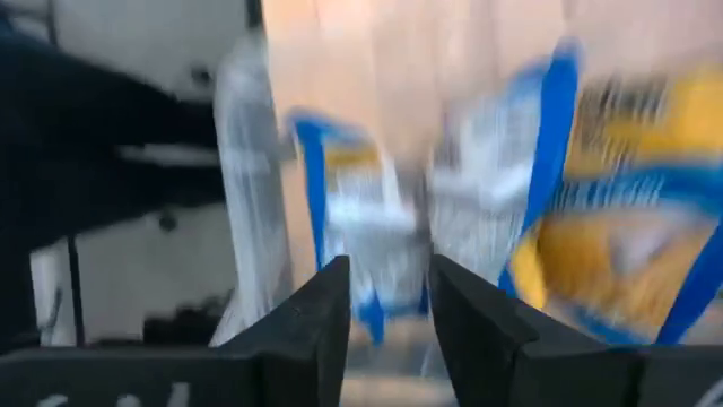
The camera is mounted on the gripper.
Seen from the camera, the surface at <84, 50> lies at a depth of 1.727 m.
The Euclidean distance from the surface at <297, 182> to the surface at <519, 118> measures 0.206 m.
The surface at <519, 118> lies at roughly 0.155 m from the camera.
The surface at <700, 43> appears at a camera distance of 0.212 m.
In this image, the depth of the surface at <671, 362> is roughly 0.035 m.
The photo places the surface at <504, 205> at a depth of 0.156 m.
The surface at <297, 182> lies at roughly 0.320 m from the camera.
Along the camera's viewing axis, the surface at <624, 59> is 0.226 m out.
